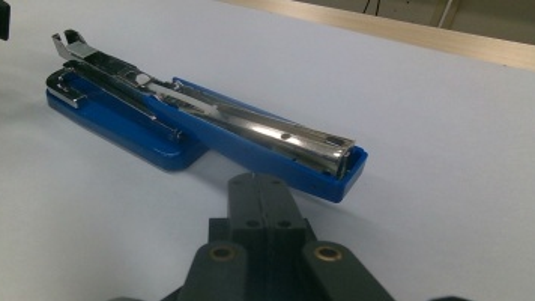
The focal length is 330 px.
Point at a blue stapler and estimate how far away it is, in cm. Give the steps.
Position in the image: (169, 119)
Edge pixels: (181, 169), (212, 92)
Size in pixels = √((212 - 181)² + (169 - 92)²) = 83 px
Physical size ≈ 4.4 cm
Distance = focal length × physical size / size in pixels = 330 × 4.4 / 83 = 17.5 cm
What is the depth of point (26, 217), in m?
0.163
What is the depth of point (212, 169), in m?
0.179
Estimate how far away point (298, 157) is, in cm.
13.2
